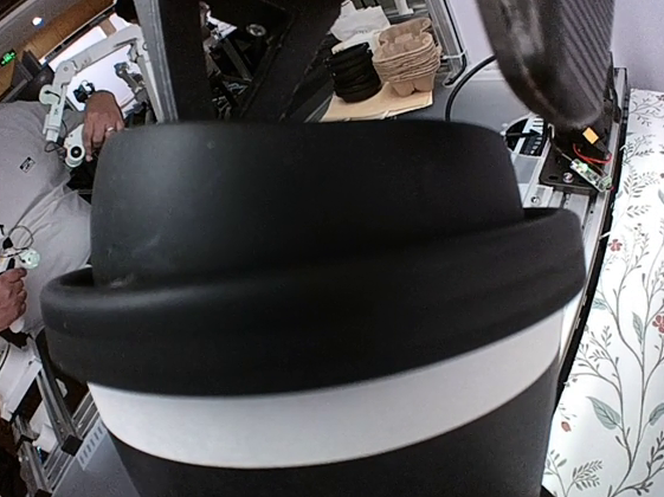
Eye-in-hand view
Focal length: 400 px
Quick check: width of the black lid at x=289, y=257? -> 2.7 cm
